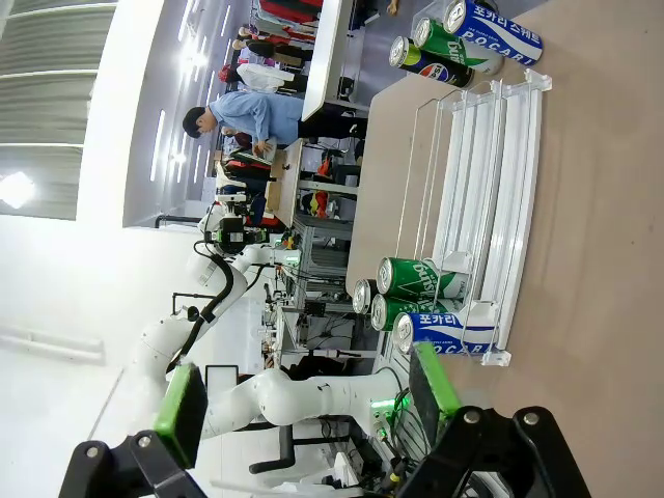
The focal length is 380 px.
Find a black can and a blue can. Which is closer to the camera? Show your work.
Black can: pixel (432, 66), depth ≈ 54.0 cm
Blue can: pixel (441, 329), depth ≈ 43.6 cm
Compare the depths: 43.6 < 54.0
Closer: blue can
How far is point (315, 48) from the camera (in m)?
2.105
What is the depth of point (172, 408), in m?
0.114
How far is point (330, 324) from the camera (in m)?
3.498
